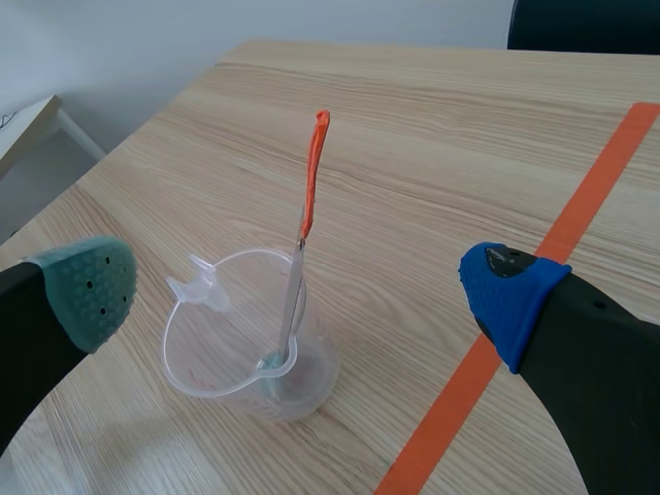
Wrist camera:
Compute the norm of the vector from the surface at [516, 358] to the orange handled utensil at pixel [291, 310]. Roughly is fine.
Roughly 14cm.
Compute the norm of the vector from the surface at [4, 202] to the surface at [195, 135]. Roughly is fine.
Roughly 97cm.
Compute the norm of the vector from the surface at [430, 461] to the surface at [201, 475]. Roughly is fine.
Roughly 16cm.
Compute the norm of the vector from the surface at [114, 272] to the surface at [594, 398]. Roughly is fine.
Roughly 11cm.
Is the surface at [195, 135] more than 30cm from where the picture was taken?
Yes
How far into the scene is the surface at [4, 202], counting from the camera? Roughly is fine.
The depth is 118cm.
